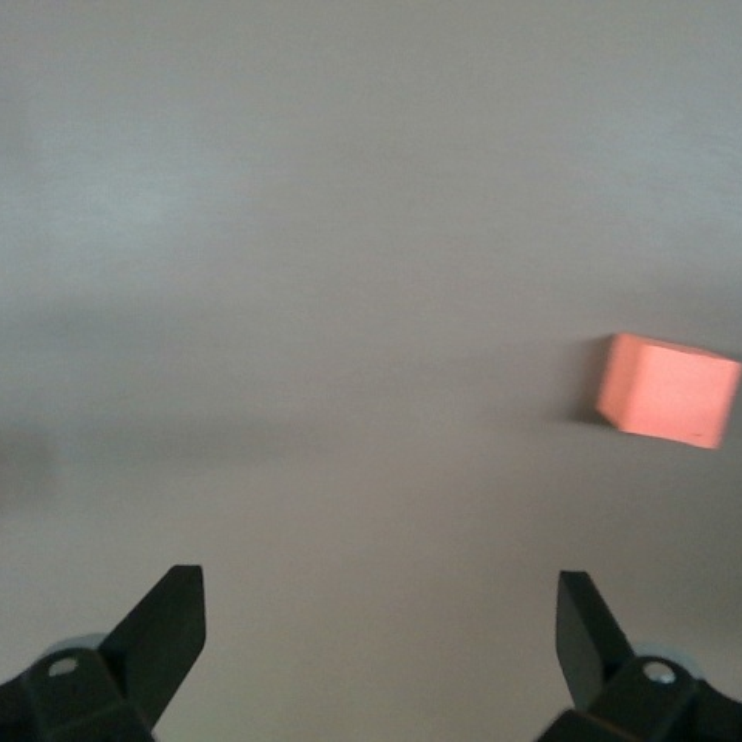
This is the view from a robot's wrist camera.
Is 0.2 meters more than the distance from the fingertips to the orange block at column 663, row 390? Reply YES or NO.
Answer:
NO
